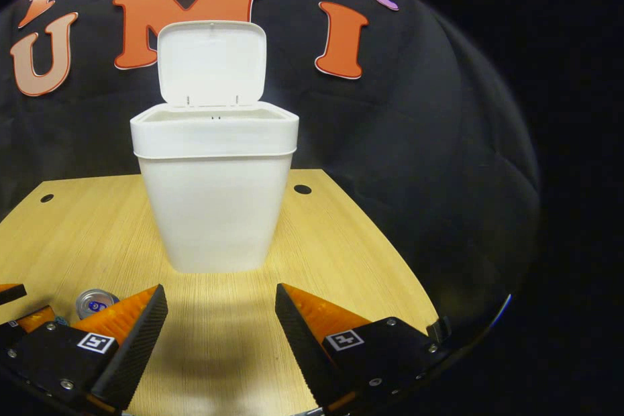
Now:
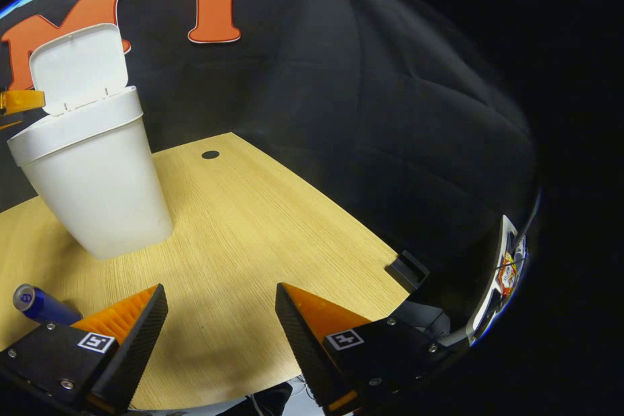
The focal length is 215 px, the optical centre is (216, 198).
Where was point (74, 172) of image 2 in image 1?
[200, 185]
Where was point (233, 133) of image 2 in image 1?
[324, 170]
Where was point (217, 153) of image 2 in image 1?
[308, 190]
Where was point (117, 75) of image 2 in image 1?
[252, 85]
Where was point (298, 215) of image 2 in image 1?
[377, 271]
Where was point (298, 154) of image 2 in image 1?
[377, 205]
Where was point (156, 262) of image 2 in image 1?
[242, 289]
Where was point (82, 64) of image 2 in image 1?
[218, 60]
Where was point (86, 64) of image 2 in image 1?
[222, 63]
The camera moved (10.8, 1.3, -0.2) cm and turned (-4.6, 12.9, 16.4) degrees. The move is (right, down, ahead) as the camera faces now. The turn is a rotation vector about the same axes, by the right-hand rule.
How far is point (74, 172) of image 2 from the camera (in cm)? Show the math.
Match in image 1: (200, 185)
Lens distortion: too large to triangulate
Depth: about 22.6 cm
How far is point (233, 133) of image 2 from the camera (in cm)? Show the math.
Match in image 1: (324, 170)
Lens distortion: too large to triangulate
Depth: about 72.8 cm
